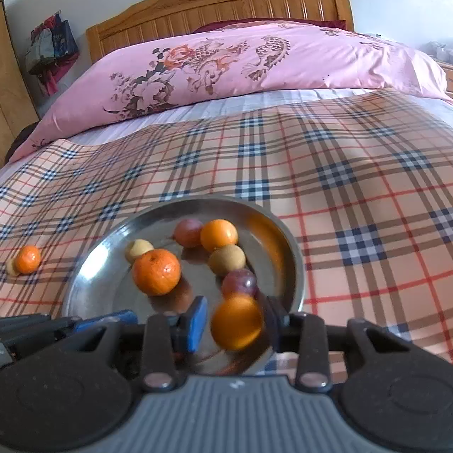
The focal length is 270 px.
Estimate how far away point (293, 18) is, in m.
1.32
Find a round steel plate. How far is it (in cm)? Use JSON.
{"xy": [96, 271], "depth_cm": 24.3}
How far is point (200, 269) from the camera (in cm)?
24.2
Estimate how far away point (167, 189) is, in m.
0.35
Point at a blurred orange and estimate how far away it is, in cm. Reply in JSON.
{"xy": [236, 322], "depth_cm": 12.7}
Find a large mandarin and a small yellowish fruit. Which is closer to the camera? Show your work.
Large mandarin: pixel (156, 271), depth: about 21.0 cm
Small yellowish fruit: pixel (10, 267), depth: about 28.3 cm
Comparison: 21.0 < 28.3
Closer: large mandarin
